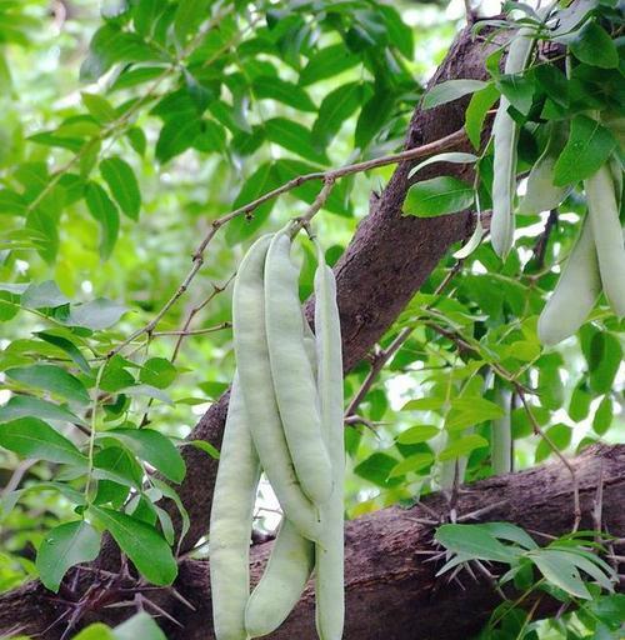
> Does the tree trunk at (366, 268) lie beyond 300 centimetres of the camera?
no
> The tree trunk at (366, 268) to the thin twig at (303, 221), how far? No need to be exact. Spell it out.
twenty-one centimetres
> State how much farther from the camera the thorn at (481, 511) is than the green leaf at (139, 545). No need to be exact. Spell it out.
twenty-three centimetres
